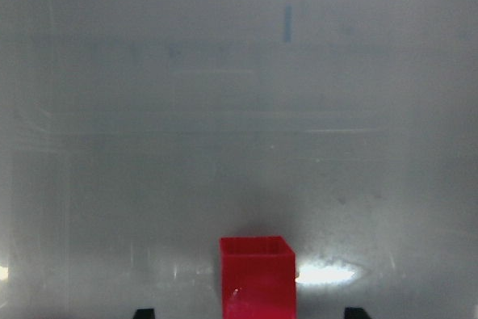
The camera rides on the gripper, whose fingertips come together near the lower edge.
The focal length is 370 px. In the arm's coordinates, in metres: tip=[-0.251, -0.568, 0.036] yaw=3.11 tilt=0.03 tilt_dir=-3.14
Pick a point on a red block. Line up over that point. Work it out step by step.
Red block: pixel (257, 265)
Where the gripper would land: (252, 318)
Offset right in the picture ≈ 0.002 m
Offset up in the picture ≈ 0.025 m
Picture right, in the arm's axes = (cos(yaw), sin(yaw)) = (cos(3.11), sin(3.11)) = (-1.000, 0.032)
Picture up, in the arm's axes = (-sin(yaw), cos(yaw)) = (-0.032, -1.000)
Move = offset right × picture right + offset up × picture up = 0.002 × (-1.000, 0.032) + 0.025 × (-0.032, -1.000) = (-0.003, -0.025) m
Goal = tip + move = (-0.251, -0.568) + (-0.003, -0.025) = (-0.254, -0.593) m
Distance to move = √((-0.003)² + (-0.025)²) = 0.025 m
Already lined up (within 0.02 m)? 0.025 ≥ 0.02, so no
